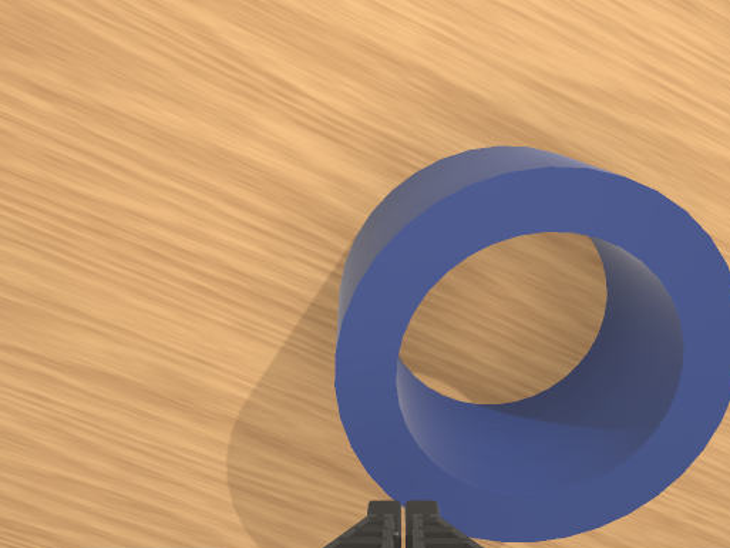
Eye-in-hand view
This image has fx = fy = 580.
Compute the depth of point (675, 500) in camera coordinates. Roughly is fine. Say it as you would aloud.
Answer: Two hundred twenty-four millimetres
Quick check: how far is point (342, 443) from point (283, 211)? Roughly is fine. Say it as you would aloud.
Answer: Eighty-seven millimetres
Is point (177, 385) at less than 400 millimetres from the camera? Yes or no?
Answer: Yes
In this picture, how far from the camera is point (312, 151)? Roughly is fine. Say it as you would aloud.
Answer: One hundred seventy-nine millimetres
what is distance of point (577, 444) to the camera
Roughly is fine. Say it as you would aloud.
Answer: One hundred seventy-seven millimetres
Quick one: depth of point (283, 211)? Roughly is fine. Say it as you would aloud.
Answer: One hundred eighty-five millimetres
the camera and point (49, 329) less than 100 millimetres apart? Yes or no?
Answer: No
Give the depth of point (342, 443) relative to the camera. Roughly is fine. Say it as you would aloud.
Answer: Two hundred twelve millimetres
